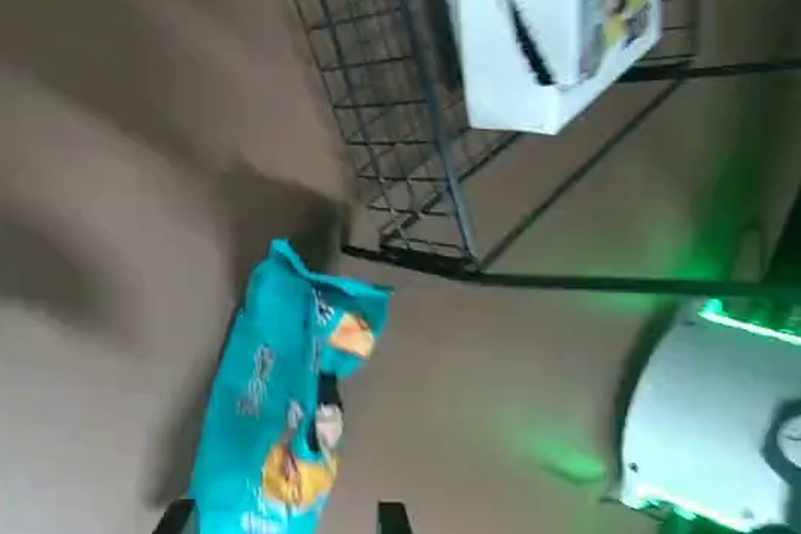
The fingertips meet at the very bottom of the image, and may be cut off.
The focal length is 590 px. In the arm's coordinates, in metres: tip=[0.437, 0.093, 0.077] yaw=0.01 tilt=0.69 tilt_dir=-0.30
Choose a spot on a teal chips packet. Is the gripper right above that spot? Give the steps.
Teal chips packet: pixel (282, 408)
Spot straight below the gripper: (176, 424)
Error right in the image ≈ 0.024 m
Error up in the image ≈ 0.012 m
Image right, in the arm's axes = (cos(yaw), sin(yaw)) = (cos(0.01), sin(0.01)) = (1.000, 0.010)
Image up, in the arm's axes = (-sin(yaw), cos(yaw)) = (-0.010, 1.000)
Move = error right × image right + error up × image up = 0.024 × (1.000, 0.010) + 0.012 × (-0.010, 1.000) = (0.024, 0.012) m
Target = tip + move = (0.437, 0.093) + (0.024, 0.012) = (0.461, 0.105) m
Distance to move = √(0.024² + 0.012²) = 0.027 m
Lined up (within 0.02 m)? 0.027 ≥ 0.02, so no
